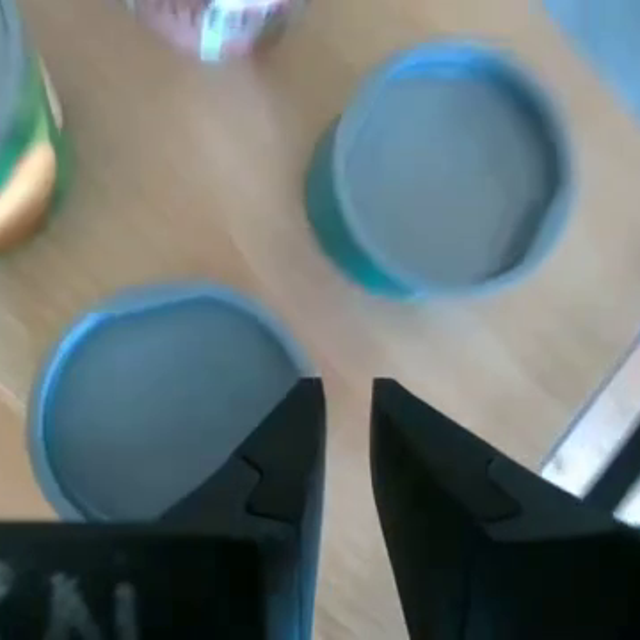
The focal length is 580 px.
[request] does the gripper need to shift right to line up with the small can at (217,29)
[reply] No
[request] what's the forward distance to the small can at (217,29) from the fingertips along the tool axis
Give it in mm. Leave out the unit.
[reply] 72
